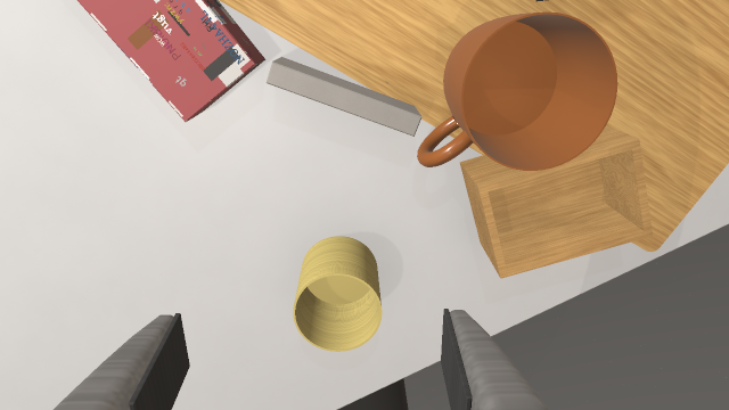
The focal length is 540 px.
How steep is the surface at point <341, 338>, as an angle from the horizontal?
about 90 deg
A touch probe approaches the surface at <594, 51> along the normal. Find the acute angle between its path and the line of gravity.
about 89 deg
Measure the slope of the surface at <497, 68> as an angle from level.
about 0 deg
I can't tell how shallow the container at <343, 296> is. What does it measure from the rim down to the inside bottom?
about 0.07 m
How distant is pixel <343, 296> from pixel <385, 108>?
about 0.17 m
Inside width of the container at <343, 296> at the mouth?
about 0.06 m
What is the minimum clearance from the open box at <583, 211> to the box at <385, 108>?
about 0.05 m
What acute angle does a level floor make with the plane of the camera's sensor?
about 19 deg
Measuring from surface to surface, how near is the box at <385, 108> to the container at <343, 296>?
about 0.10 m
